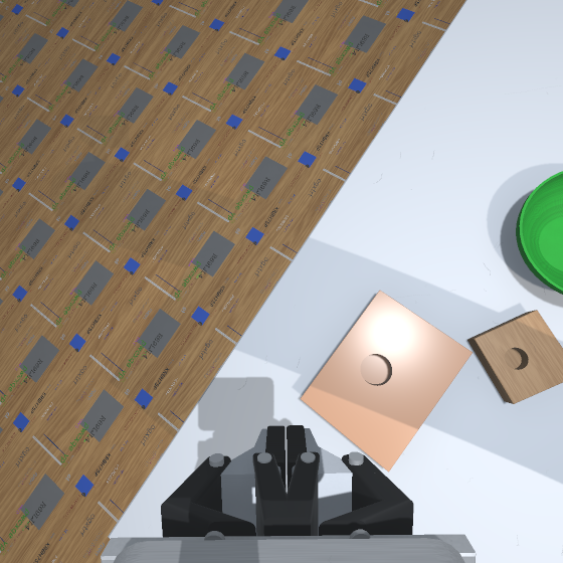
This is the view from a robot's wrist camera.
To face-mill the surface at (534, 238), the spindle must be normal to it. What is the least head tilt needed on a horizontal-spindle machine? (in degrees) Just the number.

61

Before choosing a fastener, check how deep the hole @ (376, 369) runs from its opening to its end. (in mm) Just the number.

19

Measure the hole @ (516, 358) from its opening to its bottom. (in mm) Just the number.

14

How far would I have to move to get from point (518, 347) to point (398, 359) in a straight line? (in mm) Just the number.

116

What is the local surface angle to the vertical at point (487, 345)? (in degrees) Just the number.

89

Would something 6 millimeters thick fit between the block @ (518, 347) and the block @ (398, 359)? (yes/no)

yes

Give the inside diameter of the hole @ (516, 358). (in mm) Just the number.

21

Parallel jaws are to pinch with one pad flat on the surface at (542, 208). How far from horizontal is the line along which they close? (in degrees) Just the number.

54

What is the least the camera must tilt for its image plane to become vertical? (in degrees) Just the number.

75

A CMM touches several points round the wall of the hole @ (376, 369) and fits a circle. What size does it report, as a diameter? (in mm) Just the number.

32

